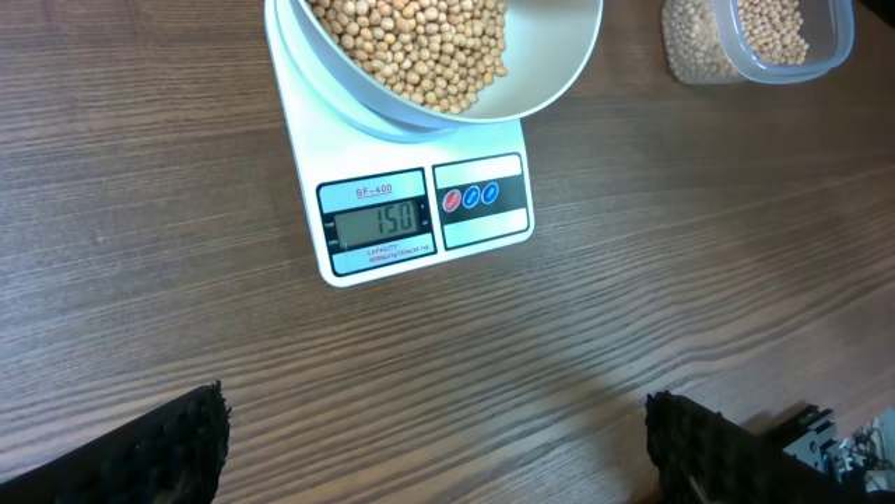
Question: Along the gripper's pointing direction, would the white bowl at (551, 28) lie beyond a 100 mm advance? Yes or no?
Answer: yes

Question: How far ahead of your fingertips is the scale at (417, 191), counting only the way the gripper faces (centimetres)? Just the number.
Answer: 20.0

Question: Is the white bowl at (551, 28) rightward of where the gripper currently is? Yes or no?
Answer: yes

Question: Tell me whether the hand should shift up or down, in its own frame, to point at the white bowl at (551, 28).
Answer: up

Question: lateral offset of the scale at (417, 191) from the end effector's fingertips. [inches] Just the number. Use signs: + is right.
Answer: -0.8

